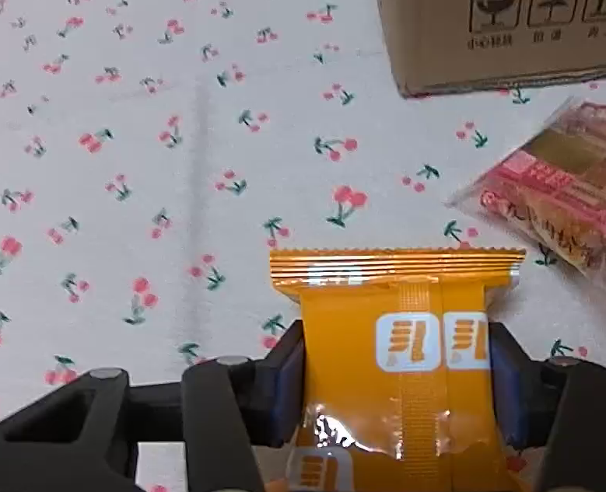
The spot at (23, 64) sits 11.7 in from the camera.
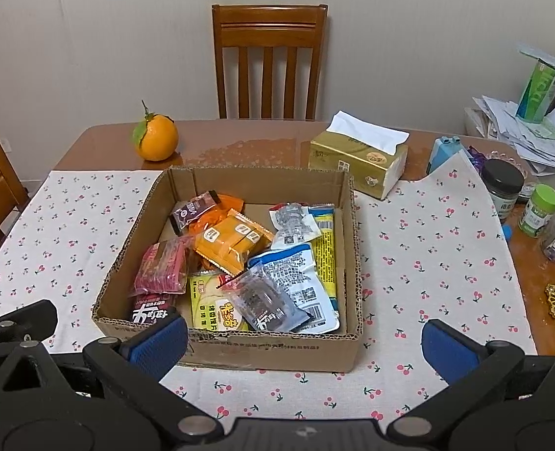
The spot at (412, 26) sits 43.0 in from the camera.
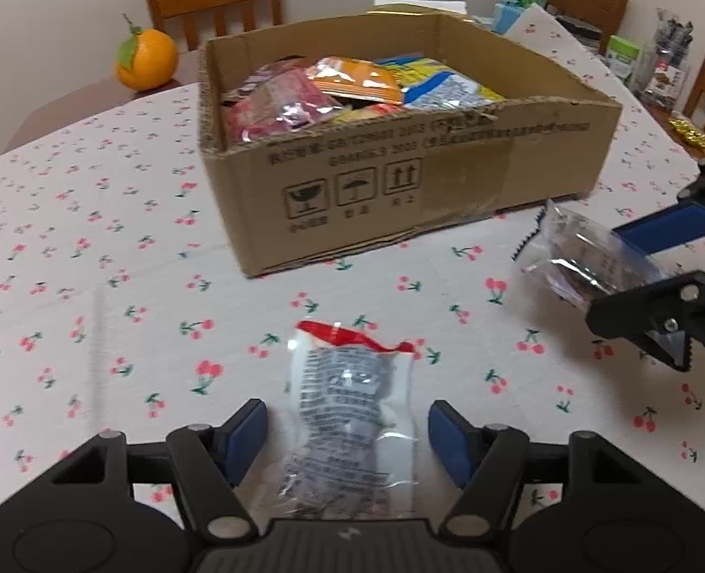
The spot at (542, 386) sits 6.6 in from the camera.
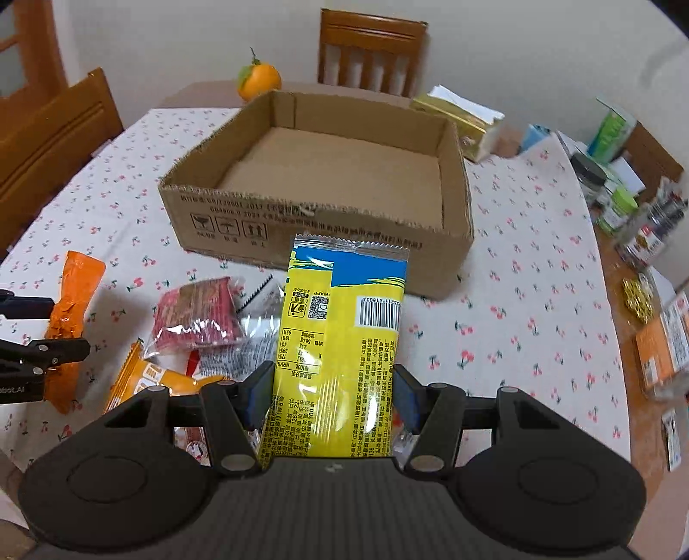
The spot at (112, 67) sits 42.2 in from the camera.
